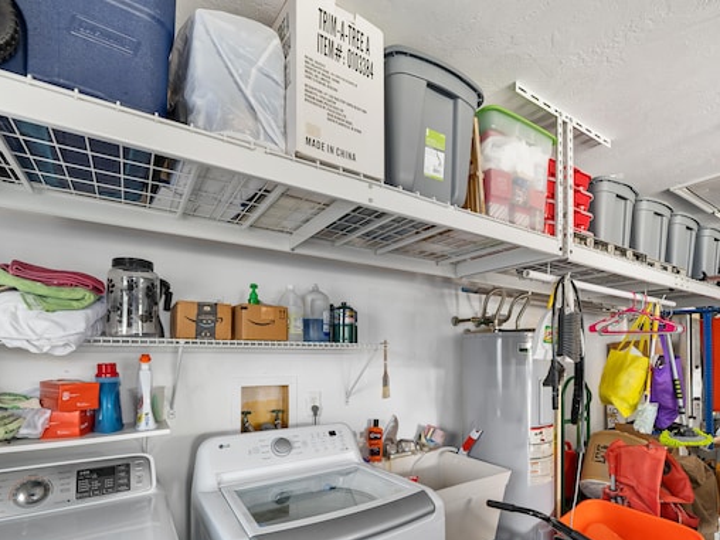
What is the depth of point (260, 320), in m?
1.574
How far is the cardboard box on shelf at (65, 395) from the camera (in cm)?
122.6
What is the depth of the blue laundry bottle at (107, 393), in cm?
130.6
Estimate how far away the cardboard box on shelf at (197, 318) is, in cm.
148.3
